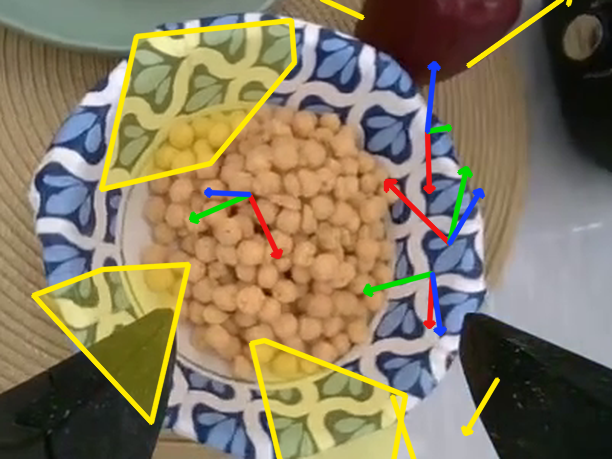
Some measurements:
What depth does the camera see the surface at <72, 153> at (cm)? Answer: 17.4 cm
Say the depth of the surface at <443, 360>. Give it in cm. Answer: 21.4 cm
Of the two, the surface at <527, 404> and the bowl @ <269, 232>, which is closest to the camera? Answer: The surface at <527, 404>
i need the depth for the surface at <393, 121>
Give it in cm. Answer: 23.8 cm
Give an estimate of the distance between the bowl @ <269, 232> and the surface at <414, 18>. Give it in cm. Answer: 11.4 cm
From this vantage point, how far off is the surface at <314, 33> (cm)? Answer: 22.2 cm
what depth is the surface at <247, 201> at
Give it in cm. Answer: 21.5 cm
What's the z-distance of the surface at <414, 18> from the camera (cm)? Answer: 22.3 cm
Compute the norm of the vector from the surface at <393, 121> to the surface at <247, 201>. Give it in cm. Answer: 8.0 cm
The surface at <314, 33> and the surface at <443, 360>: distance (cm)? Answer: 15.4 cm
